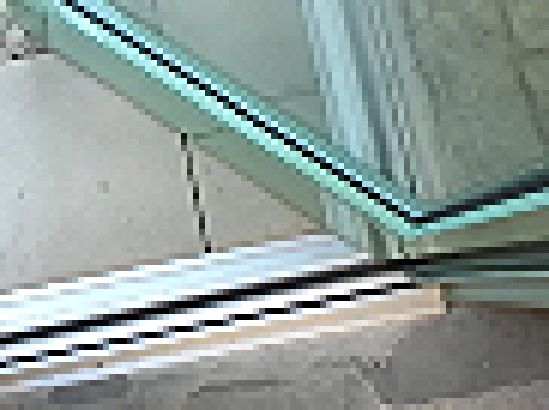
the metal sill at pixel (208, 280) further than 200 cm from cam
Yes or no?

no

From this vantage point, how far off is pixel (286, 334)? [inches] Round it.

39 in

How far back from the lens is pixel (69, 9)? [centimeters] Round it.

85 cm

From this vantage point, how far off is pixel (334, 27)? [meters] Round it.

0.96 m

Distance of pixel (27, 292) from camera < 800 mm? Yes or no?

no

